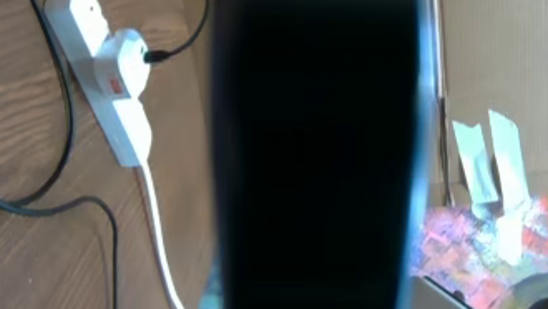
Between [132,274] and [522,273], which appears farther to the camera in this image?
[522,273]

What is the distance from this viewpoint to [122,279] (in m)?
0.570

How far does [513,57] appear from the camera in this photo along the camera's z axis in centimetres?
94.6

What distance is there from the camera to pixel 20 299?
0.396 m

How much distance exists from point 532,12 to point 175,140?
65.5 cm

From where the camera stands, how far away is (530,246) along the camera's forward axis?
1.092 m

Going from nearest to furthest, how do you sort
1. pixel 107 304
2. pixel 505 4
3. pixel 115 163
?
pixel 107 304
pixel 115 163
pixel 505 4

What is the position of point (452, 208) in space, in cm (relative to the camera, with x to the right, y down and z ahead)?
(35.8, 10.7, 107.2)

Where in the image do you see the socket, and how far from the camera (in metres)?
[105,70], 0.490 metres

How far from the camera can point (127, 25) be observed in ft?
2.126

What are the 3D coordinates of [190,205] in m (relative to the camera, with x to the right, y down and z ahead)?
(-0.125, 0.075, 0.837)

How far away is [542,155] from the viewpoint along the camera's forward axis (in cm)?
101.7

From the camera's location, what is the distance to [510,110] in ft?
3.237

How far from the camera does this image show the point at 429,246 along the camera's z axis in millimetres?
1106

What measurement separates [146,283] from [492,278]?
77.9cm

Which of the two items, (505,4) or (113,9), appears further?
(505,4)

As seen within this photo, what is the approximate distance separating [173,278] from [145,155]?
0.200 metres

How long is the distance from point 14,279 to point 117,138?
0.205m

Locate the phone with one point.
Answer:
(321, 90)
